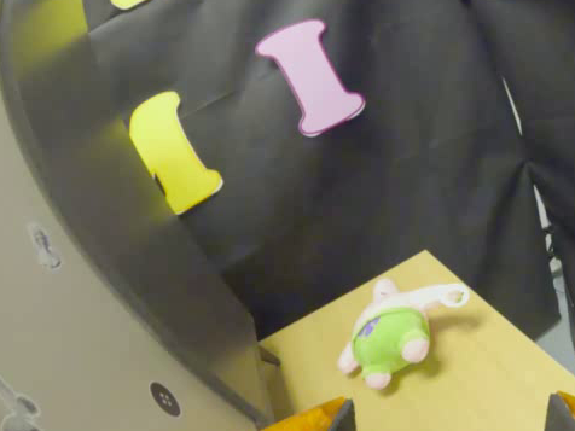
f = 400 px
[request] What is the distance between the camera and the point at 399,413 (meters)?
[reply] It's 0.441 meters away.
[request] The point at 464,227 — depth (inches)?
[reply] 35.5 inches.
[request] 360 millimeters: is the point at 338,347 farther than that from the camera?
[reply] Yep.
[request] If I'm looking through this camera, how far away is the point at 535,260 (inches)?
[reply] It's about 36.8 inches away.
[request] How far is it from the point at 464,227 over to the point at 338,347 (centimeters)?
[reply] My estimate is 50.1 centimeters.
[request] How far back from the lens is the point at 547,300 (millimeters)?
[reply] It's 973 millimeters away.
